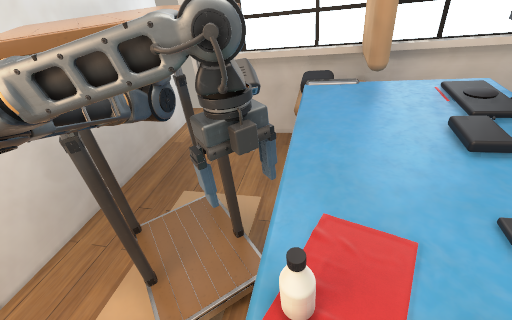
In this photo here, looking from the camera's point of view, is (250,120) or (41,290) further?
(41,290)

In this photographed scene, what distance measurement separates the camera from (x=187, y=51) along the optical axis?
275mm

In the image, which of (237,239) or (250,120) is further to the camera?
(237,239)

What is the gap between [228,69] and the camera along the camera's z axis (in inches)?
11.38

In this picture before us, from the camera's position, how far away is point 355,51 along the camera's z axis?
6.855 ft

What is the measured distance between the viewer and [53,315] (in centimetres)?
139.3

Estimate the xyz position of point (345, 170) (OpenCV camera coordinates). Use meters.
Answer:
(0.338, 0.040, 0.990)

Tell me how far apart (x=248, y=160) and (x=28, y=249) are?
164.1cm

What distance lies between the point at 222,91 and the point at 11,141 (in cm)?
30.8

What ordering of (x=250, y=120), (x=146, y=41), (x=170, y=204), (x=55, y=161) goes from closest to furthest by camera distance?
(x=146, y=41), (x=250, y=120), (x=55, y=161), (x=170, y=204)

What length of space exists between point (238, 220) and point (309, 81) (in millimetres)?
1068

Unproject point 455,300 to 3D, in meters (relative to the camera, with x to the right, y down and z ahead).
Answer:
(0.435, 0.307, 0.572)

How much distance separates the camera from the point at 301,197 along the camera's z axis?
893mm

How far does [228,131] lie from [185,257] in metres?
1.295

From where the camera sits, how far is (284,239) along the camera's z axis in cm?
75.6

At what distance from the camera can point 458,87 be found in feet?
4.677

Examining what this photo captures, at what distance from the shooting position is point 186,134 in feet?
9.879

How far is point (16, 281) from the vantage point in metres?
1.524

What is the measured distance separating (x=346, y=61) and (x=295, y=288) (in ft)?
7.155

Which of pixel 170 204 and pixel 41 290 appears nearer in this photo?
pixel 41 290

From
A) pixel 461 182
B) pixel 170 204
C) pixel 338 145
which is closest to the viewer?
pixel 461 182

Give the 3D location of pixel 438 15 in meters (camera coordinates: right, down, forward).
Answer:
(1.335, -1.057, 1.916)

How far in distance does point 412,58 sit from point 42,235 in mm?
2965
